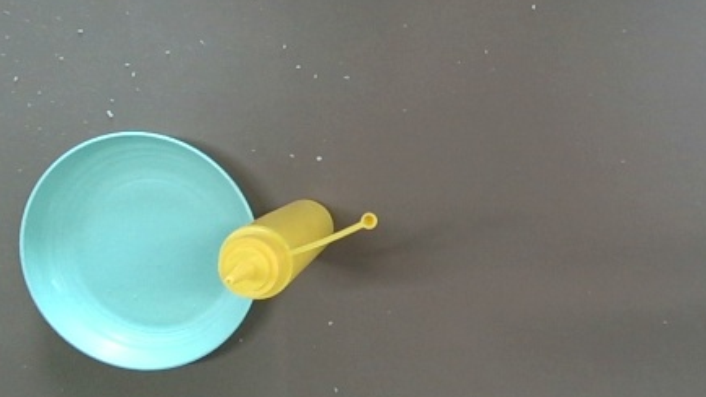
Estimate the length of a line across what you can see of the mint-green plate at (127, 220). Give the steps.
True size ≈ 19.7 cm
Edge pixels: (135, 132), (135, 368)
Size in pixels = 368 − 132 = 236 px
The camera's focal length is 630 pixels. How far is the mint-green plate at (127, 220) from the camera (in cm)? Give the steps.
Depth = focal length × true size ÷ size in pixels = 630 × 19.7 ÷ 236 = 52.6 cm
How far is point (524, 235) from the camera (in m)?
0.531
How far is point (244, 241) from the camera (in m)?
0.389
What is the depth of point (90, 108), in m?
0.523
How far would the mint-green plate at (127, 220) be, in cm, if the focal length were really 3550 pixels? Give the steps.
Depth = focal length × true size ÷ size in pixels = 3550 × 19.7 ÷ 236 = 296.3 cm
